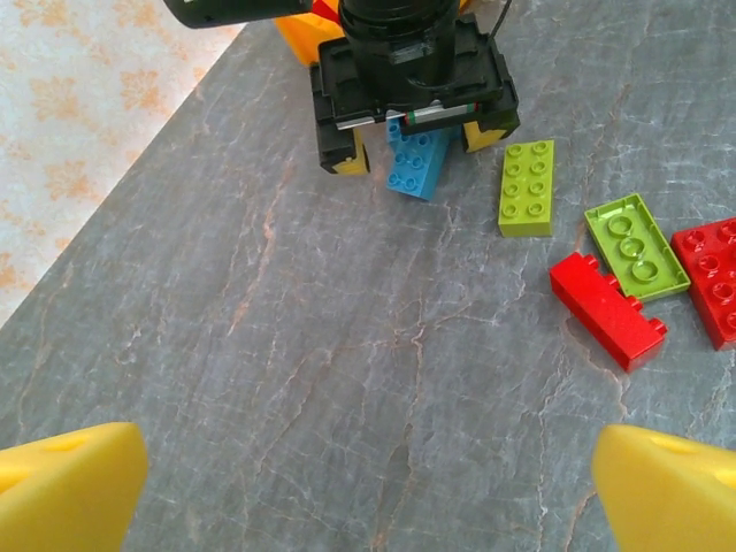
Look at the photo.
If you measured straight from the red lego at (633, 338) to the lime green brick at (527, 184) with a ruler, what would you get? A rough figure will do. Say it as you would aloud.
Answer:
twelve centimetres
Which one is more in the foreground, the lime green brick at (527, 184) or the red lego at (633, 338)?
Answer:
the red lego
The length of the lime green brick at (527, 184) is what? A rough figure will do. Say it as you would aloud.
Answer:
six centimetres
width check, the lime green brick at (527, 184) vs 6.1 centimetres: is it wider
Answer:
no
